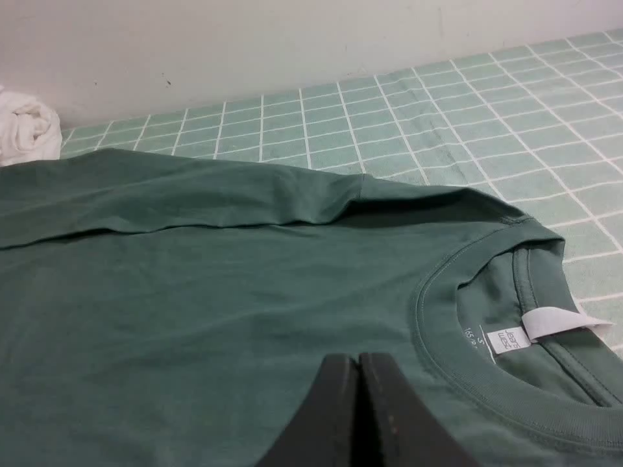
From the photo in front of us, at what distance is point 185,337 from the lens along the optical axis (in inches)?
14.68

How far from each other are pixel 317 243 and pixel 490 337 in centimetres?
15.6

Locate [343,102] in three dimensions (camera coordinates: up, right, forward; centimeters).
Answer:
(15.0, 3.7, 67.5)

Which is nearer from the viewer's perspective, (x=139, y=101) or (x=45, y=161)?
(x=45, y=161)

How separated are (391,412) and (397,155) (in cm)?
46.6

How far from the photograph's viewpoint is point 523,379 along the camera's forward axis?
297mm

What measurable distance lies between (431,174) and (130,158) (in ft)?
0.989

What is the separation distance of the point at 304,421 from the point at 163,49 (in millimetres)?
701

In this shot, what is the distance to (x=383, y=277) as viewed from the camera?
389mm

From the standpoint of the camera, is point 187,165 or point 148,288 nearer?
point 148,288

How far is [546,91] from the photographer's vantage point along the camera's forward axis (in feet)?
1.988

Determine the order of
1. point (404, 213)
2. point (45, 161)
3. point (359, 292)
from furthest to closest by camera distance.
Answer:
point (45, 161), point (404, 213), point (359, 292)

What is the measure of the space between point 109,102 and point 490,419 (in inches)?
25.13

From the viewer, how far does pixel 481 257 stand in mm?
382

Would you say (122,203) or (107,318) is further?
(122,203)

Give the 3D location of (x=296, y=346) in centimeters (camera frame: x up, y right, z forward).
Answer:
(-6.7, -0.9, 34.9)

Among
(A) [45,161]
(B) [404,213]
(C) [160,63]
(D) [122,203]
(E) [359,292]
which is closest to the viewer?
(E) [359,292]

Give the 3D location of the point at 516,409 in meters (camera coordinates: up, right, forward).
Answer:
(-0.085, 0.099, 0.280)

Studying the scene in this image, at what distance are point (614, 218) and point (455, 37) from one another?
40.1cm

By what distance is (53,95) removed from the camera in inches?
29.48

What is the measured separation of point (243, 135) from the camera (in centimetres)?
64.4

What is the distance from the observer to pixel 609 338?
12.17 inches

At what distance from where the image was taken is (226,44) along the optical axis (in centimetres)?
71.8
